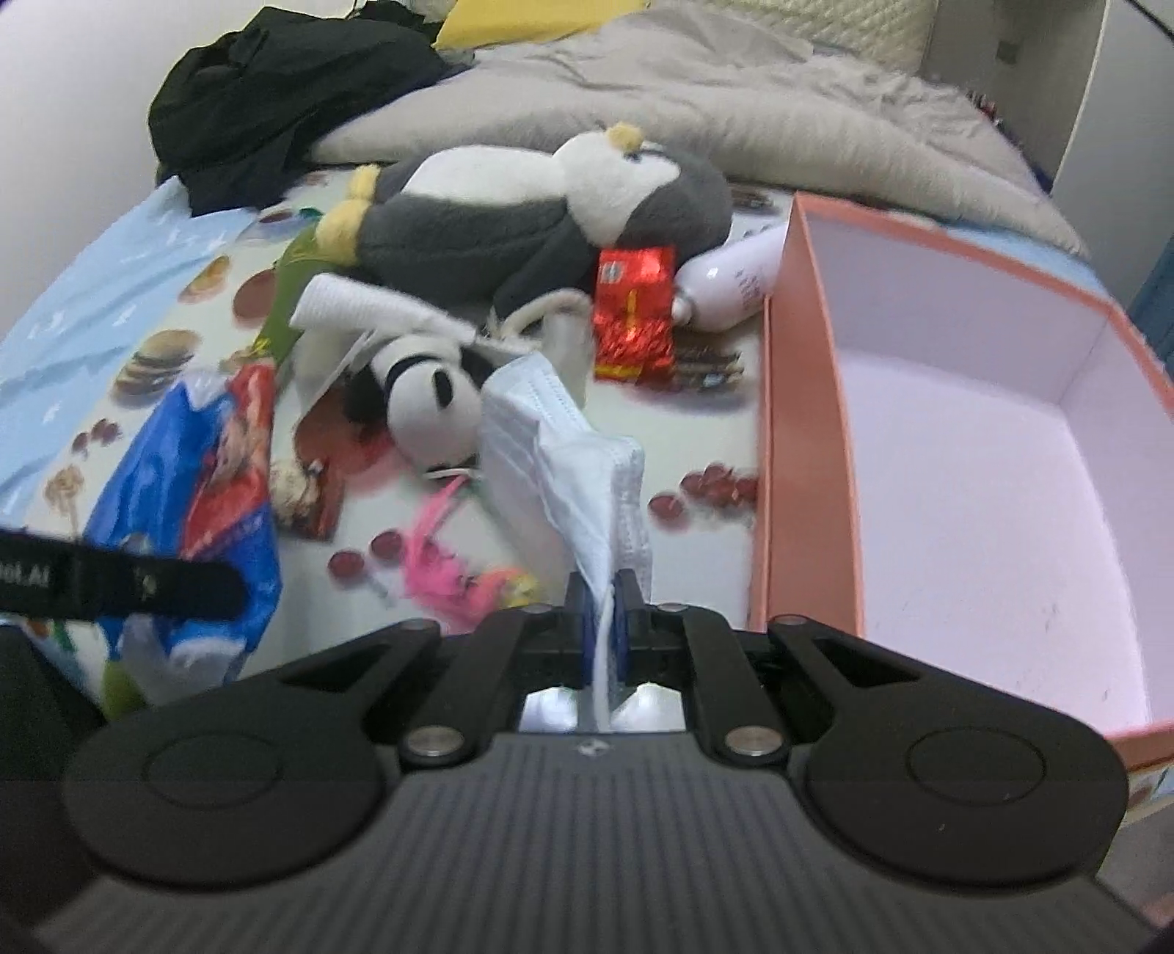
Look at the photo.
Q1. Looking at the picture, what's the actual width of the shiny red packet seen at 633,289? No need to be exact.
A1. I'd put it at 54 millimetres.

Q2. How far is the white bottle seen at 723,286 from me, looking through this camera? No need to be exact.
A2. That's 370 millimetres.

